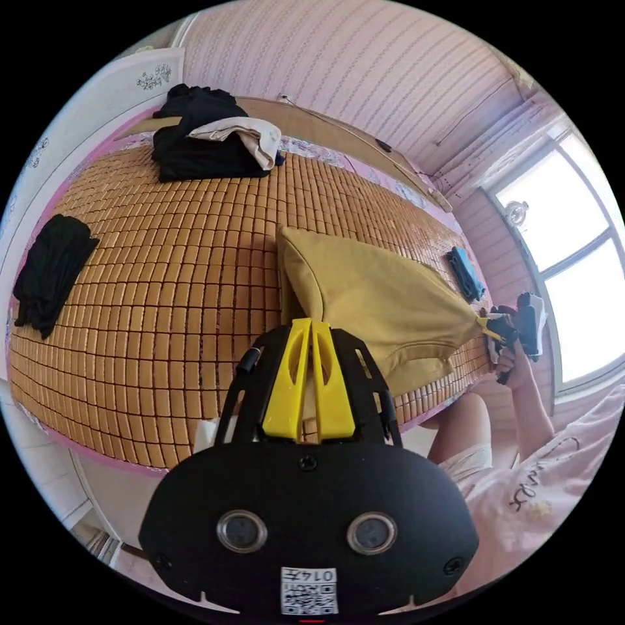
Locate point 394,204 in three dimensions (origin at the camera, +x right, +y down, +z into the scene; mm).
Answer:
(336, -491, 650)

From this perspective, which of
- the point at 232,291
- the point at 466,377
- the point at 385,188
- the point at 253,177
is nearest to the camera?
the point at 232,291

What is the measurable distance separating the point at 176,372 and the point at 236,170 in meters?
0.468

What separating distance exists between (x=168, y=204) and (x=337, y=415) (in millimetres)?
476

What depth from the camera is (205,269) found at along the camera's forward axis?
0.270 metres

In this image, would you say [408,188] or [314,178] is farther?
[408,188]

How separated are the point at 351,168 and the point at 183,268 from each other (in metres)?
0.764

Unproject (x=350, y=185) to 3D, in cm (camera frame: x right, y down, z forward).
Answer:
(12.4, -48.0, 54.8)

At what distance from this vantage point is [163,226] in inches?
9.98

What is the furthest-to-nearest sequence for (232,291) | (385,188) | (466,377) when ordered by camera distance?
(385,188)
(466,377)
(232,291)

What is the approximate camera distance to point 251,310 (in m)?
0.282

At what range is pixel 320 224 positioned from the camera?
410mm

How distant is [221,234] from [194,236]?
0.052m

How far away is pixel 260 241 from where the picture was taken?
0.328 meters

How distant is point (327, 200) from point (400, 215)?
1.175ft

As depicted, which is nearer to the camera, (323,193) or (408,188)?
(323,193)

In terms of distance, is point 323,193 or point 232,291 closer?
point 232,291

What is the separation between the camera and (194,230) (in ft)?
0.917

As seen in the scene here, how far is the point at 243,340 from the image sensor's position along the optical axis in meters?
0.264

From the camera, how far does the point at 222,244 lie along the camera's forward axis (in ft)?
0.972

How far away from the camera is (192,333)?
23.7 cm

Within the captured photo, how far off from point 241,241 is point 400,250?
471 mm

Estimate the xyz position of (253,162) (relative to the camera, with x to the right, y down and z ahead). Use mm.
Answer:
(-161, -404, 353)
